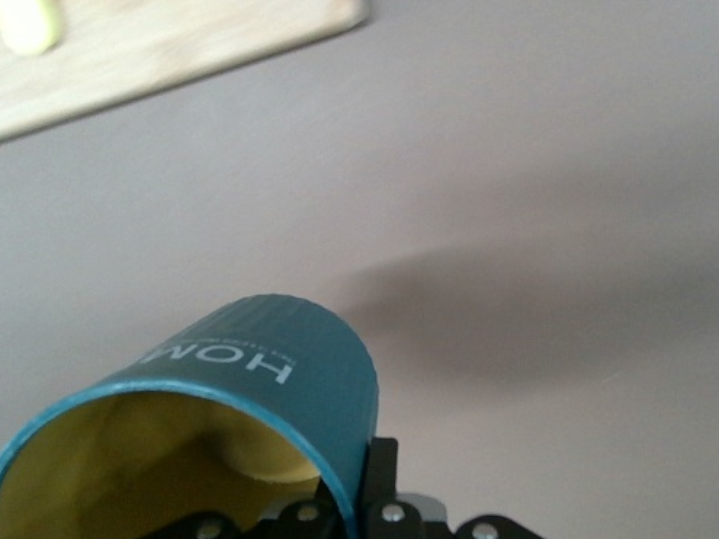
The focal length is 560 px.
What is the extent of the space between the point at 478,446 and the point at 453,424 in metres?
0.021

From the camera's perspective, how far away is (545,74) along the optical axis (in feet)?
0.912

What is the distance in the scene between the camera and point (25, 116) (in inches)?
12.48

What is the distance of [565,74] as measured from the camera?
27.6 centimetres

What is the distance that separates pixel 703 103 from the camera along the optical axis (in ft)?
0.883

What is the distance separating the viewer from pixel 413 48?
0.936 ft

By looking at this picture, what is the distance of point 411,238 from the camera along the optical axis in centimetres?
31.1

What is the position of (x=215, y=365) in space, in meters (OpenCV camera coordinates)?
(-0.032, 0.021, 0.128)

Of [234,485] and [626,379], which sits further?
[626,379]

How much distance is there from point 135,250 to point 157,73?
0.336ft

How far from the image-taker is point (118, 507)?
0.545ft

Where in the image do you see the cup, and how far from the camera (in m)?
(250, 382), 0.124 m

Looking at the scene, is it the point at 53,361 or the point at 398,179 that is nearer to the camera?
the point at 398,179

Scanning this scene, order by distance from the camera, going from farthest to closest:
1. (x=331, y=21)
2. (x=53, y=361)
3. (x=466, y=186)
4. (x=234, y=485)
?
(x=53, y=361) → (x=466, y=186) → (x=331, y=21) → (x=234, y=485)

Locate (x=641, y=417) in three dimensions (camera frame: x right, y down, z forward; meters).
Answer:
(0.165, 0.087, 0.316)

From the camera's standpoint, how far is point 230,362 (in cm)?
13.1

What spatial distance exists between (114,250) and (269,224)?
9.6 cm

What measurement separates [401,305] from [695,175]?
0.172 meters
